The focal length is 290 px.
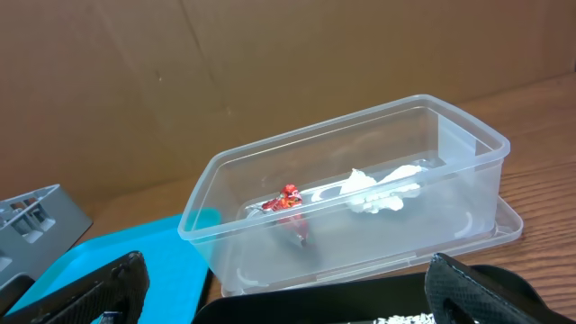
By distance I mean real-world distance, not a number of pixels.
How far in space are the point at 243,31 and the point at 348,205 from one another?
16.12 inches

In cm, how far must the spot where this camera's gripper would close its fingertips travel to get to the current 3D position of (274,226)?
17.2

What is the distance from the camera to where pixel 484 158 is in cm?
23.9

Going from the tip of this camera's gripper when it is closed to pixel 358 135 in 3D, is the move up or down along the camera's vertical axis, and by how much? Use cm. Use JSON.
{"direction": "up", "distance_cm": 7.1}

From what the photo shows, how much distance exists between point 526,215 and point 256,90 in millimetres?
460

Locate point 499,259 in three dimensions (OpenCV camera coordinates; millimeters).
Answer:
(198, 91, 267)

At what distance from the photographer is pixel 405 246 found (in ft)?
0.96

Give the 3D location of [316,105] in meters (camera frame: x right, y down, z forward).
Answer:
(0.062, -0.111, 0.592)

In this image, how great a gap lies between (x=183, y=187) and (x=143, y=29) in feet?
1.05

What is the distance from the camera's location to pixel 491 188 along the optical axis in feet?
0.85

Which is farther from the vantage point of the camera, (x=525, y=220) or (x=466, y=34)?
(x=466, y=34)

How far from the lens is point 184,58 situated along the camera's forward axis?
0.56 m

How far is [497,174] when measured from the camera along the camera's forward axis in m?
0.25

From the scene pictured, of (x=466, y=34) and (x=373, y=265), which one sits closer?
(x=373, y=265)

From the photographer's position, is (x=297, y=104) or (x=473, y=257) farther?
(x=297, y=104)

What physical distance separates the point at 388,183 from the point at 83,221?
0.62 metres

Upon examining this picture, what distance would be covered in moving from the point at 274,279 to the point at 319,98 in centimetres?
38.0

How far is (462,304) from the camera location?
0.08 m

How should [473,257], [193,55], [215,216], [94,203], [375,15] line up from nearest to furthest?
1. [473,257]
2. [215,216]
3. [375,15]
4. [193,55]
5. [94,203]

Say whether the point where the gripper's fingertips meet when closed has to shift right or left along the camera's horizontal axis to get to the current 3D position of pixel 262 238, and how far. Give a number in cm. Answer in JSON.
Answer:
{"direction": "left", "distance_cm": 2.2}

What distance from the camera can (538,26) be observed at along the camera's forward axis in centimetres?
51.2

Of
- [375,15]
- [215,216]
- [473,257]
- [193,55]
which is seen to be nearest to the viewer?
[473,257]

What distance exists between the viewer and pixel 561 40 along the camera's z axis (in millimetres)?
521

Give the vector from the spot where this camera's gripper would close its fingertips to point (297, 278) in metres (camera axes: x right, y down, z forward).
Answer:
(0.013, 0.091, 0.216)

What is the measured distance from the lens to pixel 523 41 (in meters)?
0.52

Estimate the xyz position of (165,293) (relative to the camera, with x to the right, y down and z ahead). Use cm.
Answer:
(-15.0, 16.5, 36.0)

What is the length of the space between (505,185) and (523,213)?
0.168 feet
